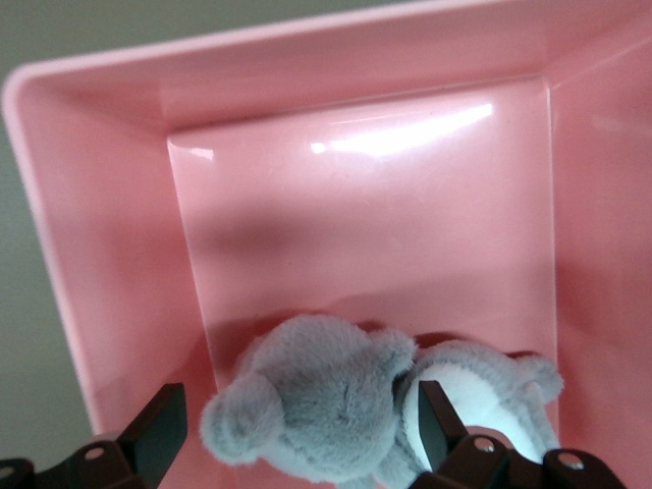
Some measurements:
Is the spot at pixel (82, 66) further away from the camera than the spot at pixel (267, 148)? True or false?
False
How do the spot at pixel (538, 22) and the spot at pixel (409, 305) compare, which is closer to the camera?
Closer: the spot at pixel (538, 22)
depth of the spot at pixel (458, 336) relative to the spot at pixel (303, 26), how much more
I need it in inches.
Approximately 5 in.
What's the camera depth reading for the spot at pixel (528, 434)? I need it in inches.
It's 7 in away.
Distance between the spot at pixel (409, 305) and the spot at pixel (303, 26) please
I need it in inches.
Estimated: 7 in.
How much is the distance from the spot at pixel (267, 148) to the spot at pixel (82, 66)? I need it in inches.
It's about 4 in.
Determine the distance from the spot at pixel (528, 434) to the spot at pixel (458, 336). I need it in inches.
~3 in
